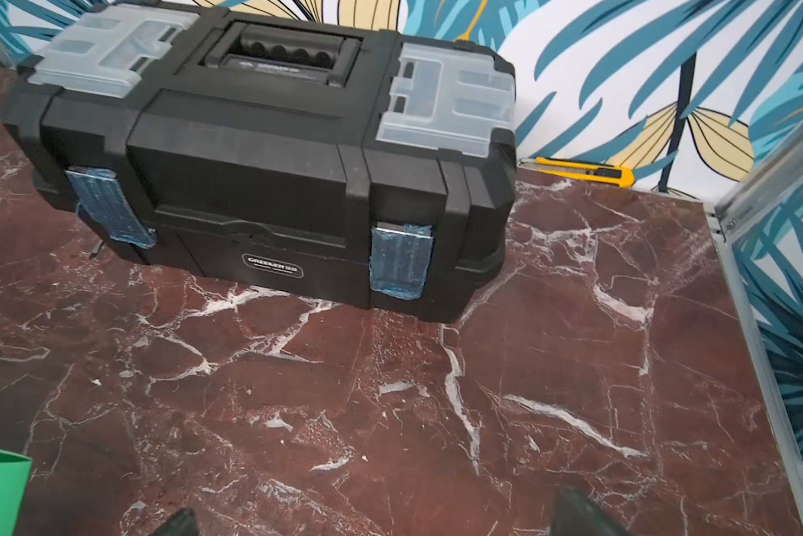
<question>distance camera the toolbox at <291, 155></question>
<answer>26.2 centimetres</answer>
